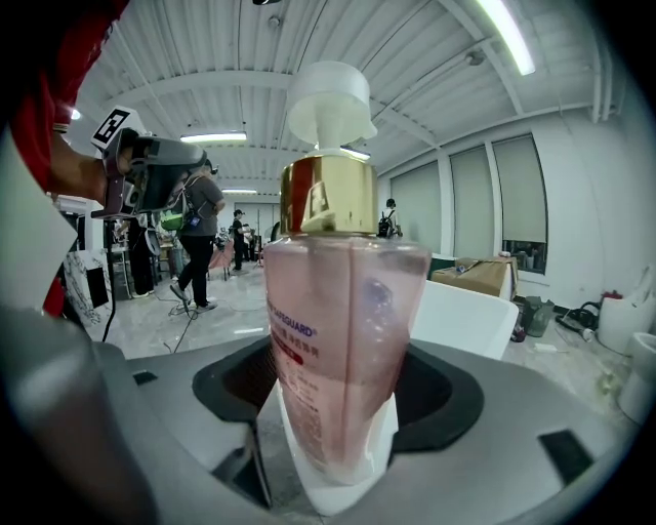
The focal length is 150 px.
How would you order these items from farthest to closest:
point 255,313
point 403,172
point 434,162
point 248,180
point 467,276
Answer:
1. point 248,180
2. point 403,172
3. point 434,162
4. point 255,313
5. point 467,276

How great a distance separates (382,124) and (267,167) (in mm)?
3410

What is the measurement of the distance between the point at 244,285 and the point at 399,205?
4241 mm

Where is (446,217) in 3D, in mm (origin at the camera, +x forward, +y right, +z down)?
(2583, 2311, -855)

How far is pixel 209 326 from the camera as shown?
1.31 m

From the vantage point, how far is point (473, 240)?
2219mm

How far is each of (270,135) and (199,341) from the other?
12.098 ft

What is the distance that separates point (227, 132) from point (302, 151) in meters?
1.86

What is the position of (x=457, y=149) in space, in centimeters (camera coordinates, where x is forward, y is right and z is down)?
(210.4, 250.5, -219.2)

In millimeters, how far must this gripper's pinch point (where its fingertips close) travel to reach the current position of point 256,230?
6033

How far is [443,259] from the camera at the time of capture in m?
2.08

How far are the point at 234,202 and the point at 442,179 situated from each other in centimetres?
631.7

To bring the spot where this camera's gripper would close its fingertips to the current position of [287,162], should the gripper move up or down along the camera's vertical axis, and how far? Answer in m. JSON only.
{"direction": "up", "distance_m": 2.665}

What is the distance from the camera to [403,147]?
2.89 metres

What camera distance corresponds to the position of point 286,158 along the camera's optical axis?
3.37m

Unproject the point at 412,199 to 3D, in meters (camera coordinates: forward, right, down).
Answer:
(3.484, 2.091, -1.556)

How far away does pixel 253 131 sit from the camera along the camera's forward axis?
2379mm

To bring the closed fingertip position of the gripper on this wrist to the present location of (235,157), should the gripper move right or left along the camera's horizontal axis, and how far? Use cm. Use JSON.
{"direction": "left", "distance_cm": 244.4}

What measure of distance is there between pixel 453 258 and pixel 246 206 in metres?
6.17

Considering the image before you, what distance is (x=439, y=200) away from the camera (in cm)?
280.7

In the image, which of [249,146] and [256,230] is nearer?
[249,146]

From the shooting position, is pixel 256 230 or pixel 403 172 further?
pixel 256 230

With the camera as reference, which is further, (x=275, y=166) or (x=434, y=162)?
(x=275, y=166)

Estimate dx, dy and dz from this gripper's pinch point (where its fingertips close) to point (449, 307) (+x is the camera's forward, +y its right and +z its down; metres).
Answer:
(0.361, 0.441, 0.114)

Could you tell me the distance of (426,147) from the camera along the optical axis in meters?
2.56

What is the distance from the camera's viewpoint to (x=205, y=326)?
128.9 cm

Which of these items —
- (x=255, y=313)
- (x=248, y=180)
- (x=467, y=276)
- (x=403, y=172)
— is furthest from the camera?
(x=248, y=180)
